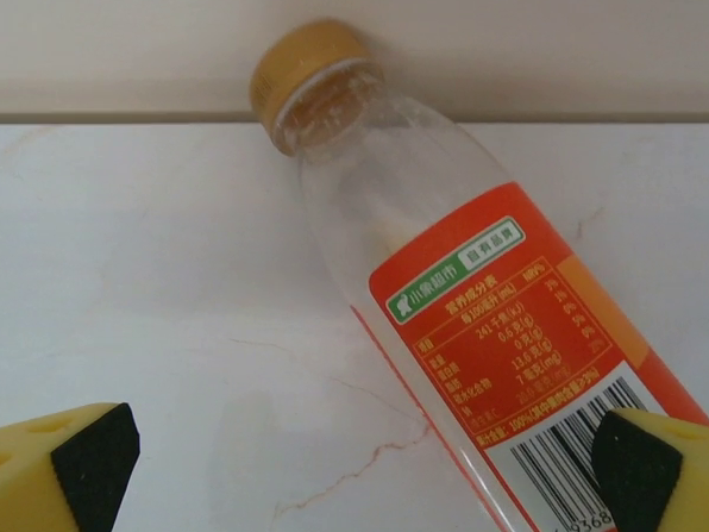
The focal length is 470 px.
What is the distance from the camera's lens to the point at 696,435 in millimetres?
77

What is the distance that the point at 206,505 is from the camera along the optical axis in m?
0.147

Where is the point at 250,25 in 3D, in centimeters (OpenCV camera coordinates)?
(-3.3, -7.7, 14.7)

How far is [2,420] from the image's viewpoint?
15.4 centimetres

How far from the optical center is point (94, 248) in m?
0.168

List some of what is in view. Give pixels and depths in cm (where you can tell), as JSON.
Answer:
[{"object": "tabletop", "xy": [158, 333], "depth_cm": 16.0}, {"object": "clear glossy plastic bottle", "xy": [384, 200]}]

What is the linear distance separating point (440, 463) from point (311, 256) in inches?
3.17

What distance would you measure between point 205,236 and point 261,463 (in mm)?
80

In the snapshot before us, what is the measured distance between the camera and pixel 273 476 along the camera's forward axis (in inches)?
5.85

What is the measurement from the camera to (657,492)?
0.075m

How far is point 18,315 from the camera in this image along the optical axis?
16.2cm

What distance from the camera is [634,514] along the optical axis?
8.2cm

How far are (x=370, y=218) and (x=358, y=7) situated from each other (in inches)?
2.76

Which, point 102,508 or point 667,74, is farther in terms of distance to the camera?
point 667,74

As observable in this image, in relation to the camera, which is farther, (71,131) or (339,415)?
(71,131)

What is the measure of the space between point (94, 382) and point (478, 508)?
5.18 inches

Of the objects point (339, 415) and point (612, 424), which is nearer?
point (612, 424)

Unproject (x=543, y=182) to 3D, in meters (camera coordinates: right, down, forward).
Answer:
(0.069, -0.030, 0.169)
